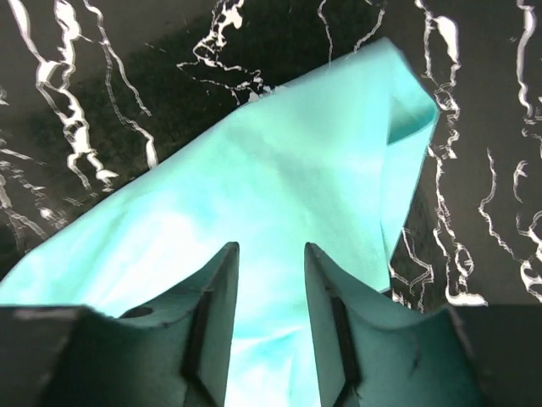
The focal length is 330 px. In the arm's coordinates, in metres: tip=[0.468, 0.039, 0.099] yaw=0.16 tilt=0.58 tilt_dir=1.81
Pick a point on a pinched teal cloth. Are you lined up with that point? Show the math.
Pinched teal cloth: at (317, 161)
Where the gripper would land: (277, 205)
Offset right in the image ≈ 0.024 m
Offset up in the image ≈ 0.030 m
Image right, in the arm's axes = (cos(yaw), sin(yaw)) = (cos(0.16), sin(0.16)) = (0.987, 0.159)
Image up, in the arm's axes = (-sin(yaw), cos(yaw)) = (-0.159, 0.987)
Move = offset right × image right + offset up × image up = 0.024 × (0.987, 0.159) + 0.030 × (-0.159, 0.987) = (0.019, 0.033) m
Target = tip + move = (0.468, 0.039) + (0.019, 0.033) = (0.487, 0.072) m
Length of the move = √(0.019² + 0.033²) = 0.038 m
Lined up (within 0.02 m)? 0.038 ≥ 0.02, so no
